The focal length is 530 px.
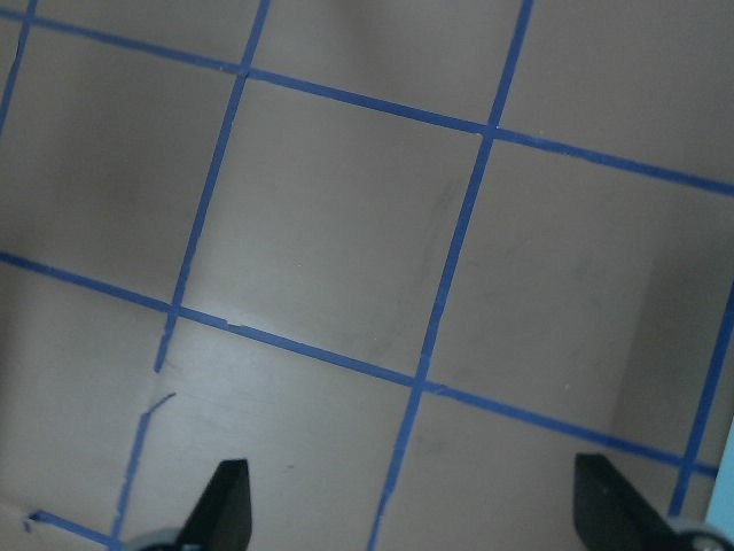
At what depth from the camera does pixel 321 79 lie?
0.51 meters

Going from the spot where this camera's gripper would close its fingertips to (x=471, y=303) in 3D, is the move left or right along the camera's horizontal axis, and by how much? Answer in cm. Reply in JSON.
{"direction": "right", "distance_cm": 8.1}

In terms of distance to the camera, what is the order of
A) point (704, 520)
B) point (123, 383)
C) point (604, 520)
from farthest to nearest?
point (123, 383) → point (704, 520) → point (604, 520)

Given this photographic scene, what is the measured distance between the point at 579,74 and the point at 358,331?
1.002 ft

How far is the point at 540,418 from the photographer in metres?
0.47

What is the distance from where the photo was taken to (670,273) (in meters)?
0.46

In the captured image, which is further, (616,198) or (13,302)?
(13,302)

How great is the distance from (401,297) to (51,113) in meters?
0.41

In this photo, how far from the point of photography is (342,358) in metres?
0.50

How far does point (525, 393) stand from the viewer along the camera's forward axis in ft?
1.56

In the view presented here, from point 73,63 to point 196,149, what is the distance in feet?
0.54

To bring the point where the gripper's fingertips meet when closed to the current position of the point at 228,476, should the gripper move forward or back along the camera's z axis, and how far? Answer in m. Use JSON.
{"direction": "back", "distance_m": 0.027}

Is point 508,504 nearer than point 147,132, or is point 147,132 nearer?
point 508,504

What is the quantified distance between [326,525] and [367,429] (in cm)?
9.8

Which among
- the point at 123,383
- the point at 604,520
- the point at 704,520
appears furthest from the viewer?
the point at 123,383

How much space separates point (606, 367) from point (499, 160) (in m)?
0.21

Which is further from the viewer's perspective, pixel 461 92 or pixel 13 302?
pixel 13 302

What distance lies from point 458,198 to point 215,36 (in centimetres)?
28.8

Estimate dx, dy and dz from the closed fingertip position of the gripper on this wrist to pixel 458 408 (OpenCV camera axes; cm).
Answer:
(6.8, 6.2, 32.3)

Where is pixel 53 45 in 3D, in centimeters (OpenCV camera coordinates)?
(-32.7, -23.8, 54.9)

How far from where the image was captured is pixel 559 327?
472mm

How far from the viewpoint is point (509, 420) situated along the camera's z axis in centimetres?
47.6

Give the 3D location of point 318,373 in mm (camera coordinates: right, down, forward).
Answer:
(-48, 92, 502)

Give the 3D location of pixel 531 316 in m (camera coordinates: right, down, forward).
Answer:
(0.145, 0.036, 0.476)

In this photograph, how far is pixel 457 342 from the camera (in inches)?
19.07

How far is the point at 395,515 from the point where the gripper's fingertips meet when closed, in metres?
0.37

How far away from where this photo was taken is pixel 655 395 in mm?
460
